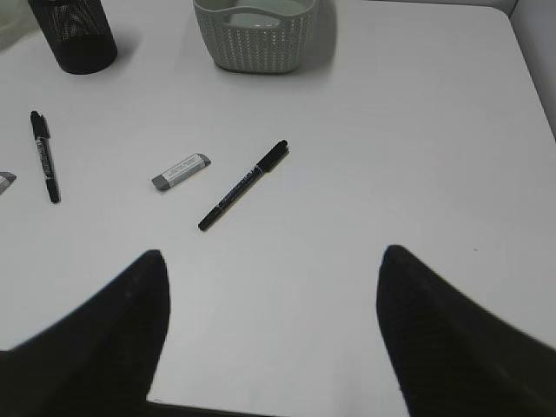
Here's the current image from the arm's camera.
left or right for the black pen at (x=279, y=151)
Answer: Pretty sure it's right.
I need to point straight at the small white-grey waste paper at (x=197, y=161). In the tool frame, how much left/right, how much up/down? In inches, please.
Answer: Move 3.0 inches left and 3.3 inches down.
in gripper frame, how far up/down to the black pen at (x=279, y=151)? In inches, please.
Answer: You'd move 3.0 inches down.
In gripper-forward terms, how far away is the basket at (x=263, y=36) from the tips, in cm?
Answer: 42.3 centimetres.
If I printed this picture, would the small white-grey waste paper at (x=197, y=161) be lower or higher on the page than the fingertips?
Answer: In the picture, the small white-grey waste paper at (x=197, y=161) appears higher than the fingertips.
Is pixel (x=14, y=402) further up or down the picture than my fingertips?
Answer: In the picture, pixel (x=14, y=402) appears further down.
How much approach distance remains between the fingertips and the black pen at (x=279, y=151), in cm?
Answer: 33.9 centimetres or so.
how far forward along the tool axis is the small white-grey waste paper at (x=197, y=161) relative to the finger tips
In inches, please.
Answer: 12.9 inches in the pointing direction.
